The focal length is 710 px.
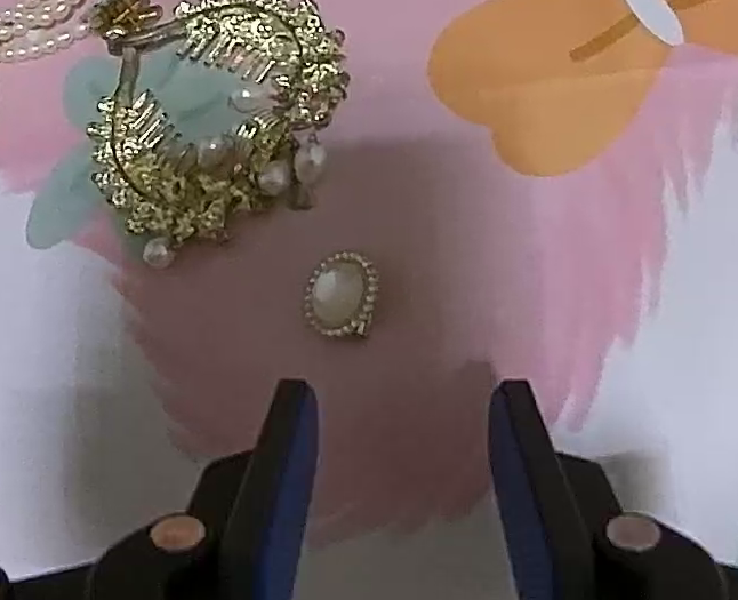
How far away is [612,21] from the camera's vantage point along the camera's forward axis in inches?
5.82

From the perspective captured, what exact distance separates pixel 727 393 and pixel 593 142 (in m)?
0.061

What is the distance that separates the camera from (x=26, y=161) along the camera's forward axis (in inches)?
7.56

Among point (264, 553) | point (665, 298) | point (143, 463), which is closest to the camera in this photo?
point (264, 553)

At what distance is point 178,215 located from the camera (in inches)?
6.45

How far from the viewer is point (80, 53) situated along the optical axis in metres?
0.196

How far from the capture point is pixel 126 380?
0.542 ft

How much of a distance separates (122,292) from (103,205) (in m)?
0.026

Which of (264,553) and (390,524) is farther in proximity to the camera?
(390,524)

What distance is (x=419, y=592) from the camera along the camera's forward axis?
13.5cm

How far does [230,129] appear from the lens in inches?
6.62

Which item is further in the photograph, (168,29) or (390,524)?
(168,29)

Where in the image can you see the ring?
[343, 297]

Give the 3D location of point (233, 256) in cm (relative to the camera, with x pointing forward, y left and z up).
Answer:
(16.3, 3.2, 1.0)

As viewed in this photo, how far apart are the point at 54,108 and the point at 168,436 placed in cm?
10.8

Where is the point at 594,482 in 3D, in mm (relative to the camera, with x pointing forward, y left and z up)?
(93, -31, -26)

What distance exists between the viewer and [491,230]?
5.76 inches

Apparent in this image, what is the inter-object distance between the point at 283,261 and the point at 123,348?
48mm
